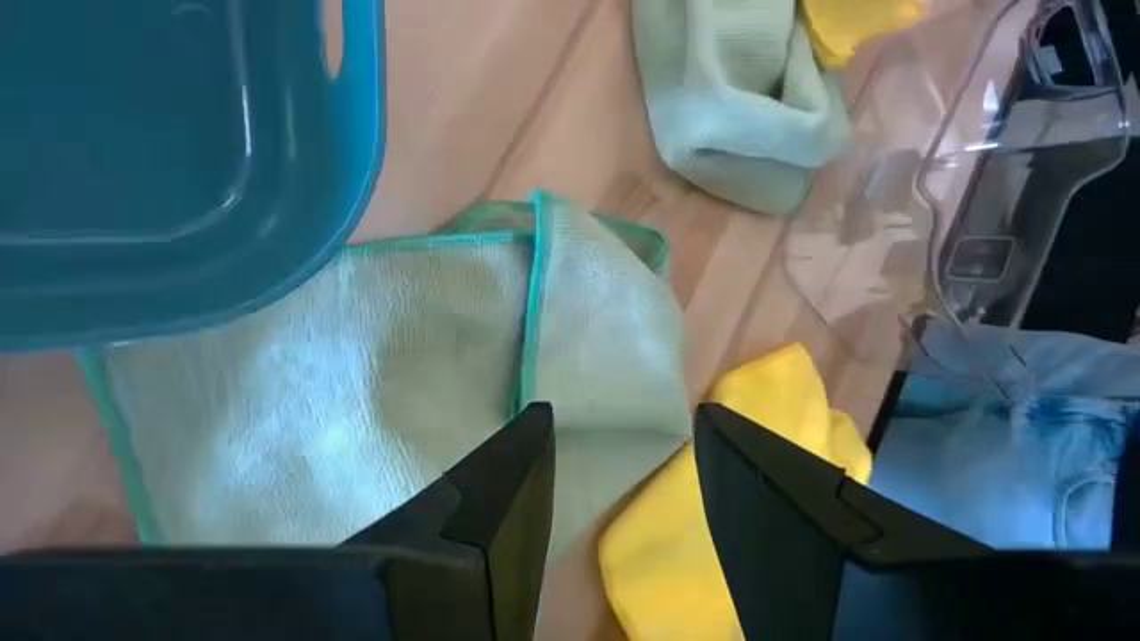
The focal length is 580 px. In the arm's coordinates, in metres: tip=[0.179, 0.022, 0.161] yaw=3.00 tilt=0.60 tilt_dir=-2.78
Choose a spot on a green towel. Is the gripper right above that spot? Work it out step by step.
Green towel: at (291, 417)
Spot straight below the gripper: (416, 351)
Gap right in the picture ≈ -0.047 m
Gap up in the picture ≈ -0.023 m
Picture right, in the arm's axes = (cos(yaw), sin(yaw)) = (cos(3.00), sin(3.00)) = (-0.990, 0.141)
Picture up, in the arm's axes = (-sin(yaw), cos(yaw)) = (-0.141, -0.990)
Move = gap right × picture right + gap up × picture up = -0.047 × (-0.990, 0.141) + (-0.023) × (-0.141, -0.990) = (0.050, 0.016) m
Goal = tip + move = (0.179, 0.022) + (0.050, 0.016) = (0.229, 0.038) m
Length of the move = √(0.050² + 0.016²) = 0.052 m
Lined up (within 0.02 m)? 0.052 ≥ 0.02, so no
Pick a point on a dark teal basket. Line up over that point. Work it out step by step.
Dark teal basket: at (191, 143)
Spot straight below the gripper: (416, 351)
Gap right in the picture ≈ -0.076 m
Gap up in the picture ≈ 0.082 m
Picture right, in the arm's axes = (cos(yaw), sin(yaw)) = (cos(3.00), sin(3.00)) = (-0.990, 0.141)
Picture up, in the arm's axes = (-sin(yaw), cos(yaw)) = (-0.141, -0.990)
Move = gap right × picture right + gap up × picture up = -0.076 × (-0.990, 0.141) + 0.082 × (-0.141, -0.990) = (0.064, -0.092) m
Goal = tip + move = (0.179, 0.022) + (0.064, -0.092) = (0.243, -0.070) m
Length of the move = √(0.064² + (-0.092)²) = 0.112 m
Lined up before the move (within 0.02 m)? 0.112 ≥ 0.02, so no
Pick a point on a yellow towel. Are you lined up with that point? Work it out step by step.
Yellow towel: at (667, 590)
Spot straight below the gripper: (416, 351)
Gap right in the picture ≈ 0.154 m
Gap up in the picture ≈ -0.157 m
Picture right, in the arm's axes = (cos(yaw), sin(yaw)) = (cos(3.00), sin(3.00)) = (-0.990, 0.141)
Picture up, in the arm's axes = (-sin(yaw), cos(yaw)) = (-0.141, -0.990)
Move = gap right × picture right + gap up × picture up = 0.154 × (-0.990, 0.141) + (-0.157) × (-0.141, -0.990) = (-0.130, 0.177) m
Goal = tip + move = (0.179, 0.022) + (-0.130, 0.177) = (0.049, 0.199) m
Length of the move = √((-0.130)² + 0.177²) = 0.220 m
Lined up (within 0.02 m)? 0.220 ≥ 0.02, so no
